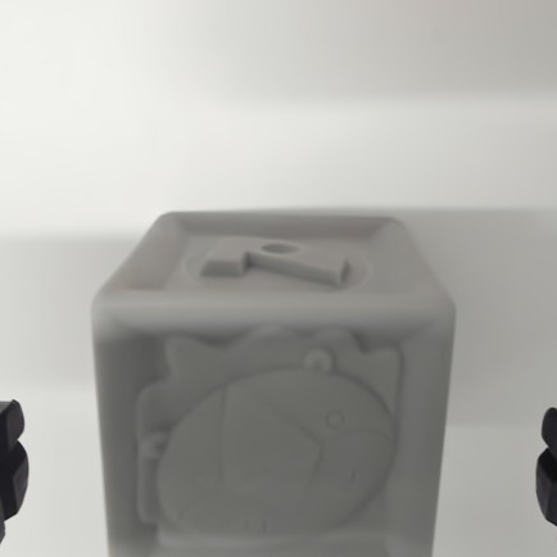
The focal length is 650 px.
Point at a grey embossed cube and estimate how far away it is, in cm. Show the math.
Position in the image: (274, 348)
Edges: (98, 385), (447, 385)
Apparent size = 447 − 98 = 349 px
Physical size ≈ 5.3 cm
Depth = focal length × physical size ÷ apparent size = 650 × 5.3 ÷ 349 = 9.9 cm
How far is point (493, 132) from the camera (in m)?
0.139
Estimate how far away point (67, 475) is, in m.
0.164
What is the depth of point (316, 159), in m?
0.141
